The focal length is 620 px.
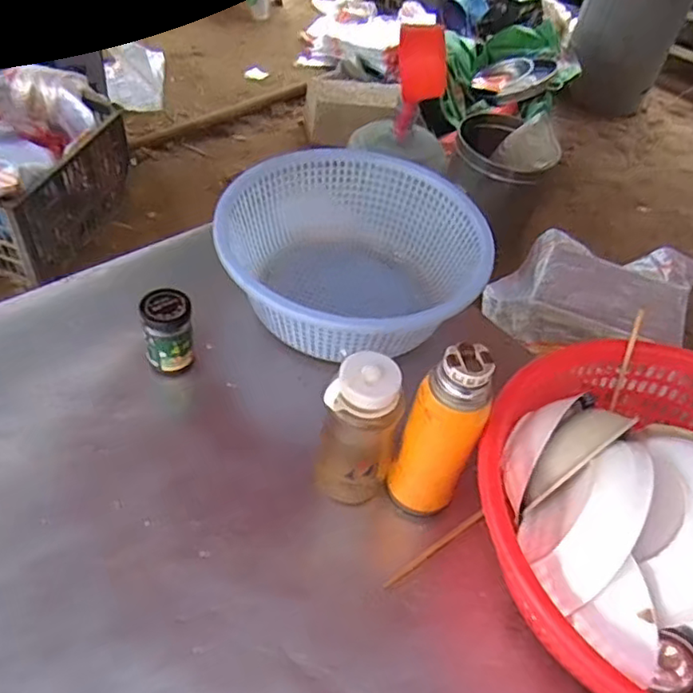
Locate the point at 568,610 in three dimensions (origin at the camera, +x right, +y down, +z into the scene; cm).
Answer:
(20.2, 24.1, 56.6)

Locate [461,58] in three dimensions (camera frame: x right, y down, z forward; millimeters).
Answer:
(470, -1174, 2529)

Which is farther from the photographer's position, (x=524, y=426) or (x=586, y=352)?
(x=586, y=352)

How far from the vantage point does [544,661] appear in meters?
0.660

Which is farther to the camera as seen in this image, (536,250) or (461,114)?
(461,114)

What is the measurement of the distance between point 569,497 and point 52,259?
1484 millimetres

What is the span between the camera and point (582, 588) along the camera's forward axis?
560 millimetres

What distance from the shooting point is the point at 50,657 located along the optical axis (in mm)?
607

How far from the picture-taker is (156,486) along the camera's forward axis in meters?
0.743

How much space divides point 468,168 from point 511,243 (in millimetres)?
251

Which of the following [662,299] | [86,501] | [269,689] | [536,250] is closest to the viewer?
[269,689]

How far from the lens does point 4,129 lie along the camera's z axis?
1608 millimetres

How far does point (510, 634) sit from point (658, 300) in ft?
3.207

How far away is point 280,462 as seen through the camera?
2.549ft

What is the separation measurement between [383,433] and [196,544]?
248mm

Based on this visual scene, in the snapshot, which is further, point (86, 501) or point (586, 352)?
point (586, 352)

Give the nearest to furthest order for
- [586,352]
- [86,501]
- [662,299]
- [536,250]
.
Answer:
[86,501], [586,352], [662,299], [536,250]

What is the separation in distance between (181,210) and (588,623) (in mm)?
1658

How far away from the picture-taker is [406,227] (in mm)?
1039

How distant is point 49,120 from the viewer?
1742mm

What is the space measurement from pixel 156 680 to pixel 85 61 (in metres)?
2.373

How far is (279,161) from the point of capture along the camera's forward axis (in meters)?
1.008

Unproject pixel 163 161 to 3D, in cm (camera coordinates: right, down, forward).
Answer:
(-62.4, -63.0, 211.4)
